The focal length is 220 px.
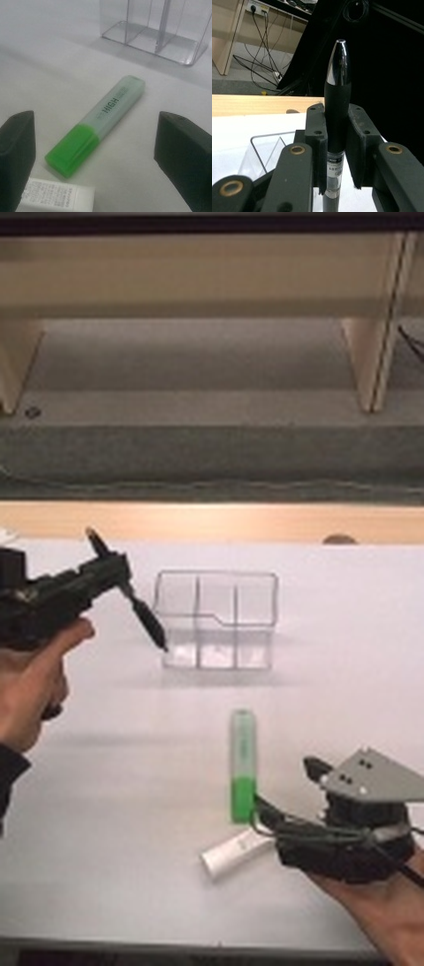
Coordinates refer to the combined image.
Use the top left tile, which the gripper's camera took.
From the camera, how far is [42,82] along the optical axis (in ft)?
0.771

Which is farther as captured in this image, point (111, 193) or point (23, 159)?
point (111, 193)

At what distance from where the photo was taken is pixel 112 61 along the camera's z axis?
262 millimetres

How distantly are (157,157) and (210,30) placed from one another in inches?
7.66

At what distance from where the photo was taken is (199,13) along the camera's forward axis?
213mm

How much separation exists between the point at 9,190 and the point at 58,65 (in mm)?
208

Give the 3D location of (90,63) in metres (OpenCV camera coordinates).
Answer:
(-0.019, -0.052, 0.261)

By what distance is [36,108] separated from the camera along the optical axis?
0.682ft

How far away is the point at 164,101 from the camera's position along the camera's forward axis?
0.217 meters

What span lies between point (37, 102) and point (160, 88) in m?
0.126

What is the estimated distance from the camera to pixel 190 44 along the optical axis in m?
0.238

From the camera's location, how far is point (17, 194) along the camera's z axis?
7.0 centimetres

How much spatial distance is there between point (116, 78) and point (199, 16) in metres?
0.096

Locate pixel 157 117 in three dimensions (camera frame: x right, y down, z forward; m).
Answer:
(0.046, 0.010, 0.203)

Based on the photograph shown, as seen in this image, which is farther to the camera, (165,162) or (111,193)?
(111,193)

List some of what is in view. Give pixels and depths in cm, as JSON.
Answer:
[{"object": "white eraser", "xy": [58, 200], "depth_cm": 12.6}, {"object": "green highlighter", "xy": [97, 125], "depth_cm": 17.7}]

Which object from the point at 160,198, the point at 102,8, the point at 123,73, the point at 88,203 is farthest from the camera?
the point at 102,8

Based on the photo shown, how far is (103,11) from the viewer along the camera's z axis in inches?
10.78
